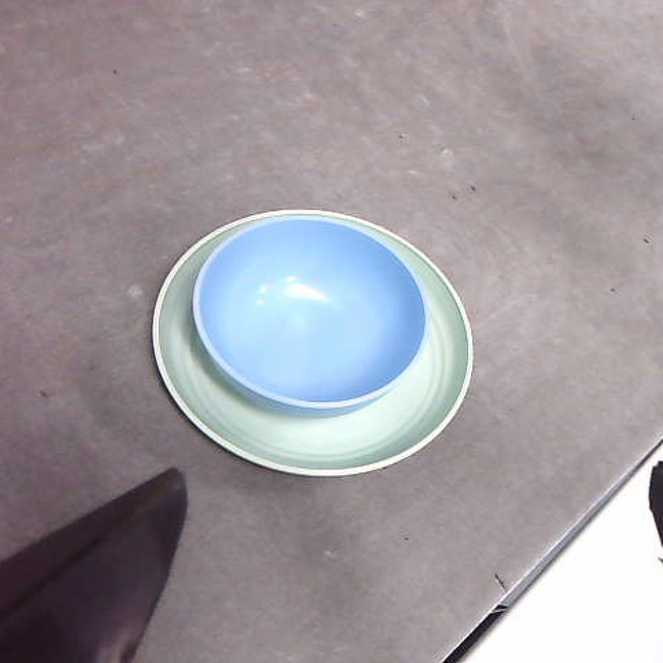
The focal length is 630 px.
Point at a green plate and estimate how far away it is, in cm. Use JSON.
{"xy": [369, 438], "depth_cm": 38.6}
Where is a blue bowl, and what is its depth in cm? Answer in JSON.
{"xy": [310, 311], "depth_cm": 42.7}
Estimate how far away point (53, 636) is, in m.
0.085
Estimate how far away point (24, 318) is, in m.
0.378
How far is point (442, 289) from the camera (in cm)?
45.9
